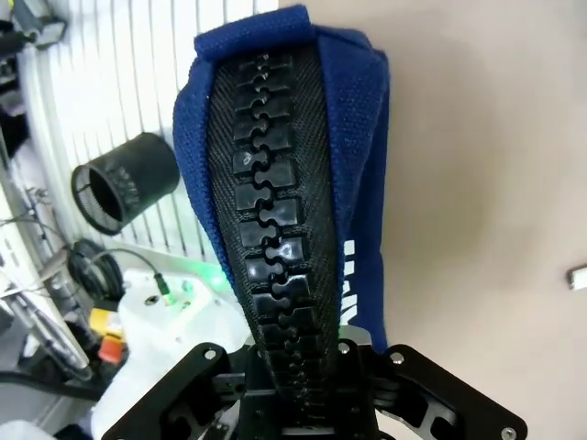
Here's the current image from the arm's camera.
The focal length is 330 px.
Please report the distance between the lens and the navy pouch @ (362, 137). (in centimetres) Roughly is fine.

The camera is 7cm from the navy pouch @ (362, 137).

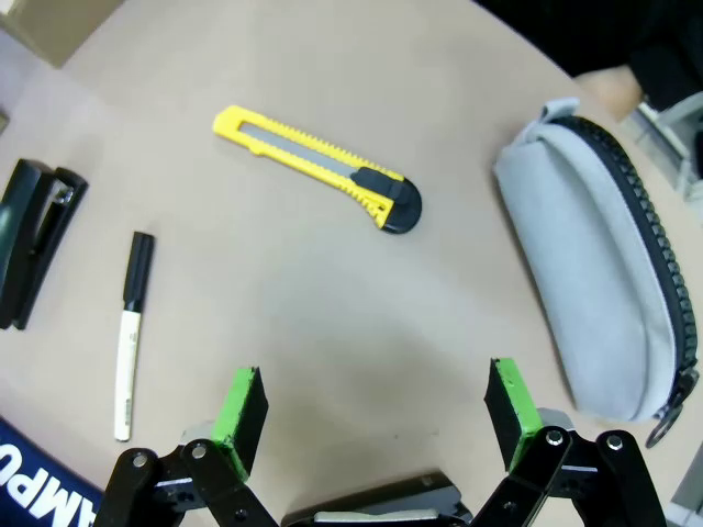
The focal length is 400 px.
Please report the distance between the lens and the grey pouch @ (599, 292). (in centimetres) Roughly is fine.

The camera is 21cm from the grey pouch @ (599, 292).

